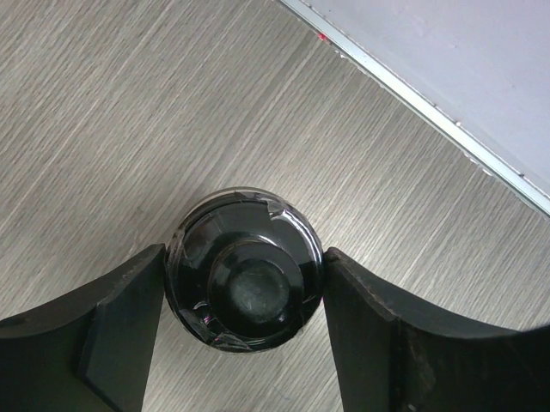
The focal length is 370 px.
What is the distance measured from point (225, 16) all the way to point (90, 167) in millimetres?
129

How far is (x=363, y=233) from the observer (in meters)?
0.248

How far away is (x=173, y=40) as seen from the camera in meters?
0.231

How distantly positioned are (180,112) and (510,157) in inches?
9.58

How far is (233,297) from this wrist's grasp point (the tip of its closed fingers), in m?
0.031

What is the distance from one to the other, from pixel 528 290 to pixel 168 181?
0.836ft

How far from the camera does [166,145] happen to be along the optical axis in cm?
22.9

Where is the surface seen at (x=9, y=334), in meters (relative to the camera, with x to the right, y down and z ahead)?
(-0.044, 0.021, 0.057)

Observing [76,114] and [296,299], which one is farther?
[76,114]

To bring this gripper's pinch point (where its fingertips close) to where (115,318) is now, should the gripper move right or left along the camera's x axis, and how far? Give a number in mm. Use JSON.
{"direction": "left", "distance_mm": 27}

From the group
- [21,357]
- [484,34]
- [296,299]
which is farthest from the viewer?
[484,34]

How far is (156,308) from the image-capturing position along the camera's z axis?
0.428ft

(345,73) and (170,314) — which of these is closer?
(170,314)

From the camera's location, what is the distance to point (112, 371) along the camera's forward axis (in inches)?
3.48

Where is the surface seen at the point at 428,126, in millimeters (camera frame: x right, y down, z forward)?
(102, -53, 257)

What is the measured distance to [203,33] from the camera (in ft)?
0.770

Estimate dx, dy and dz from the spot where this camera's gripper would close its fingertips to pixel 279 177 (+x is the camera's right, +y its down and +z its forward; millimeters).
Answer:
(16, -38, 91)

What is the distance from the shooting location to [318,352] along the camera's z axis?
0.791 feet

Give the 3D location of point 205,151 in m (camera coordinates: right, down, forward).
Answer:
(-0.044, -0.034, 0.233)

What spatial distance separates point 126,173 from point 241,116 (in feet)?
0.265

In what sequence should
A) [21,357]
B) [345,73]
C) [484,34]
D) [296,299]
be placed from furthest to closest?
[345,73]
[484,34]
[296,299]
[21,357]

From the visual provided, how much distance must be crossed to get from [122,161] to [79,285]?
80mm

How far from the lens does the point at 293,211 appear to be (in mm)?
137

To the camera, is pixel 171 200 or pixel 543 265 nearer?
pixel 171 200

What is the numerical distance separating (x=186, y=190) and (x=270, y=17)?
0.125 metres

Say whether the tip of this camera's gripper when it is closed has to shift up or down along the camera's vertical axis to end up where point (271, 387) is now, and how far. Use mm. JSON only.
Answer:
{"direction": "down", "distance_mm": 96}

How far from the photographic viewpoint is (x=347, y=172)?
0.247 metres
